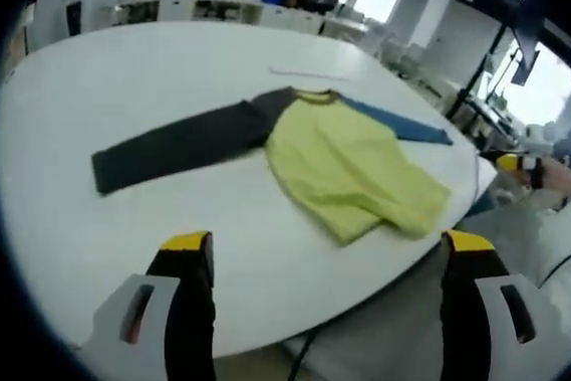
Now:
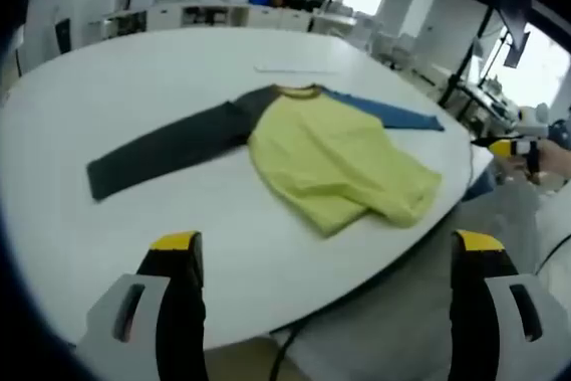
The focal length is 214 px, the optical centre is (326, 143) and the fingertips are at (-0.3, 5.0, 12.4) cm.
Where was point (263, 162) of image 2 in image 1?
[280, 167]
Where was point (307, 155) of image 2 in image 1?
[324, 162]
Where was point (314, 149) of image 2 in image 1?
[331, 156]
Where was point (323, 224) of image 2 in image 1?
[340, 233]
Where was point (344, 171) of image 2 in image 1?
[360, 181]
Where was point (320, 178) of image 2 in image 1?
[337, 187]
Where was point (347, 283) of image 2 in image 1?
[362, 292]
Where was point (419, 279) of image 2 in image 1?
[428, 289]
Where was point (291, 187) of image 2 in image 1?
[309, 194]
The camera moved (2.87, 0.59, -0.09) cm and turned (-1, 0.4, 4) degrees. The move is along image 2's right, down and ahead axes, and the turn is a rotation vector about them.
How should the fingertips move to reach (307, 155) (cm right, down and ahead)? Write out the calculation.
In image 1: (324, 162)
Lens distortion: small
With the camera's turn undone = (324, 162) rotated by (1, -0.4, -4) degrees = (324, 158)
Shift in x = 324 - 307 = 17 px
Pixels from centre = 324 - 326 = -2 px
Depth = (focal length * move right - pixels from centre * move ahead) / shift = (214 * 2.87 - (-2) * (-0.09)) / 17 = (614.18 - 0.18) / 17 = 614 / 17 = 36.1 cm
Right of the camera = (x - centre x) * depth / focal length = (307 - 326) * 36.1 / 214 = -3.2 cm
Down from the camera = (y - centre y) * depth / focal length = (155 - 143) * 36.1 / 214 = 2.0 cm
Offset = (right, down, depth) - fingertips = (-3.2, 2.0, 36.1) - (-0.3, 5.0, 12.4) = (-2.9, -3.0, 23.7) cm
If I closed now, would that point be between the fingertips? no
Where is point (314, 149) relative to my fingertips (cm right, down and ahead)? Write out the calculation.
In image 1: (331, 156)
Lens distortion: small
With the camera's turn undone = (331, 156) rotated by (1, -0.4, -4) degrees = (330, 152)
Shift in x = 330 - 314 = 16 px
Pixels from centre = 330 - 326 = 4 px
Depth = (focal length * move right - pixels from centre * move ahead) / shift = (214 * 2.87 - 4 * (-0.09)) / 16 = (614.18 - (-0.36)) / 16 = 614.54 / 16 = 38.4 cm
Right of the camera = (x - centre x) * depth / focal length = (314 - 326) * 38.4 / 214 = -2.2 cm
Down from the camera = (y - centre y) * depth / focal length = (149 - 143) * 38.4 / 214 = 1.1 cm
Offset = (right, down, depth) - fingertips = (-2.2, 1.1, 38.4) - (-0.3, 5.0, 12.4) = (-1.9, -3.9, 26.0) cm
If I closed now, would that point be between the fingertips? no
